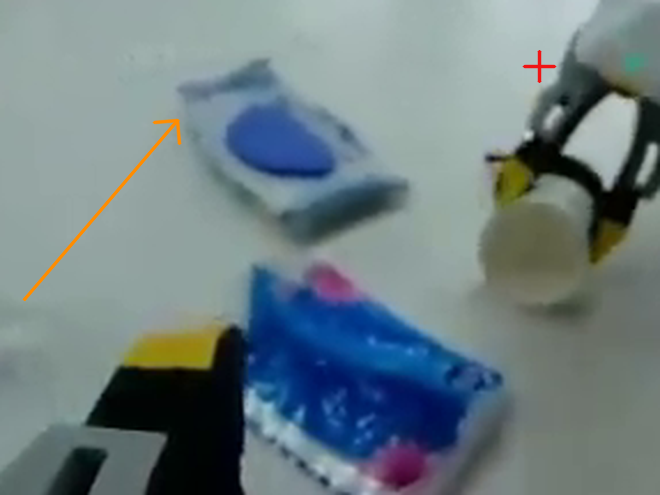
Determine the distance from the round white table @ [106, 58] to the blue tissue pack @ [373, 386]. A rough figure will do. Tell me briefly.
~47 centimeters
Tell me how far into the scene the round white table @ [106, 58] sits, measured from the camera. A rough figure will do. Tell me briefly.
It's roughly 49 centimeters from the lens.
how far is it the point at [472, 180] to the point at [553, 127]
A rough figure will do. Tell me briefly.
Best guess: 12 centimeters.
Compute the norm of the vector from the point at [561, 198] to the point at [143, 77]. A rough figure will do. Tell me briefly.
It's about 42 centimeters.
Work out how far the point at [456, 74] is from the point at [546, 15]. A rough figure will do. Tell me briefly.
Looks like 51 centimeters.
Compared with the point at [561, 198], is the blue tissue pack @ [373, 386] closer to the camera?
Yes
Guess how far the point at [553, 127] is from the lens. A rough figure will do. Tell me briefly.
It's roughly 29 centimeters from the lens.
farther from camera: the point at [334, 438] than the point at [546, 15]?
No
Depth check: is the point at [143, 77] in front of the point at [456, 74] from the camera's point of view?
Yes
